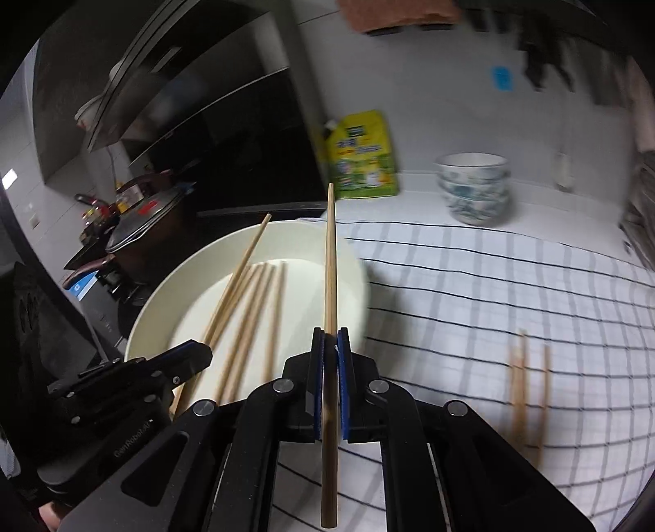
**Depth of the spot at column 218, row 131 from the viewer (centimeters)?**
47.5 cm.

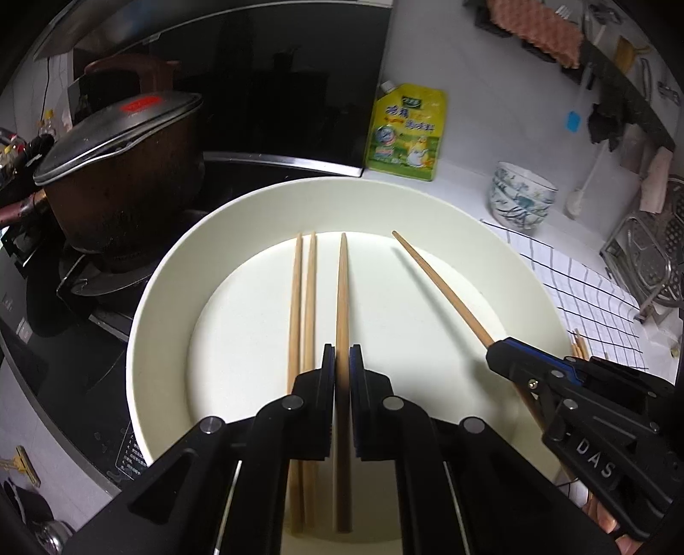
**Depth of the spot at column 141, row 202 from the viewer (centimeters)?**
15.8 cm.

